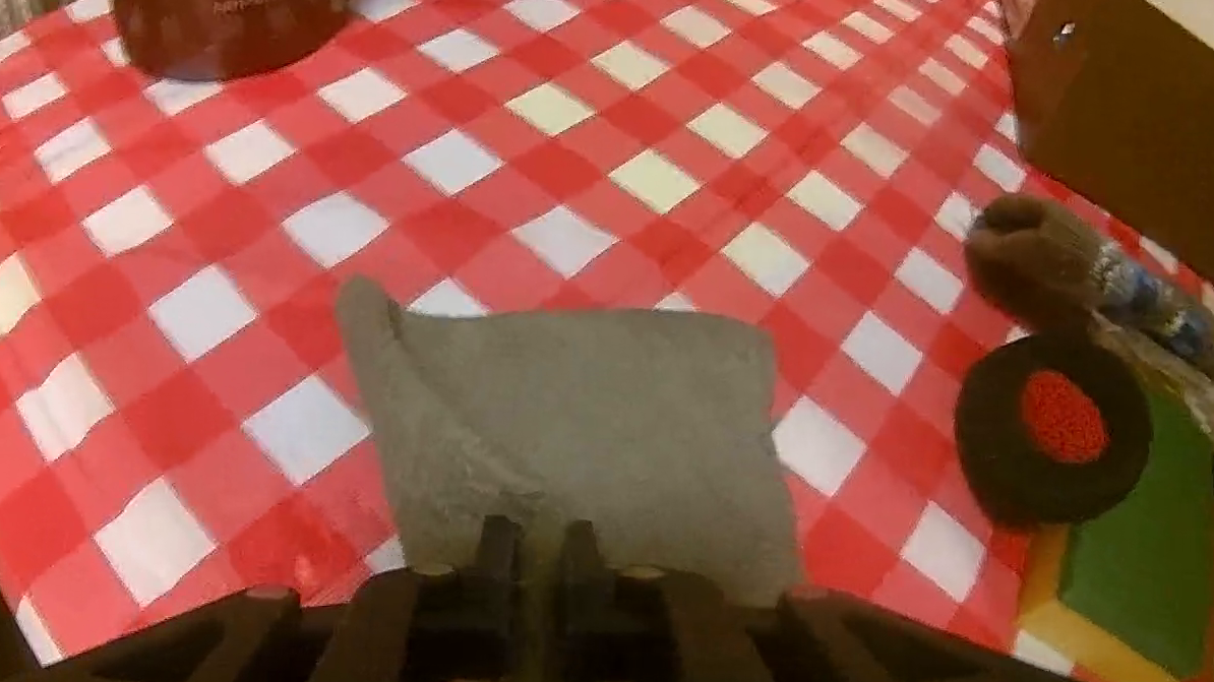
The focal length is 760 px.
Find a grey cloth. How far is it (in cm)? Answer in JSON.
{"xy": [632, 422], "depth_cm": 20.8}
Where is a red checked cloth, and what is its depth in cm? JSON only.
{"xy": [745, 106], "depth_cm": 32.2}
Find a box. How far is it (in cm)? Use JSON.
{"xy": [1158, 97], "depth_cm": 26.5}
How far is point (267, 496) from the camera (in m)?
0.19
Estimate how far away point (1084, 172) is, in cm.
32.0
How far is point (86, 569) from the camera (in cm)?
16.9
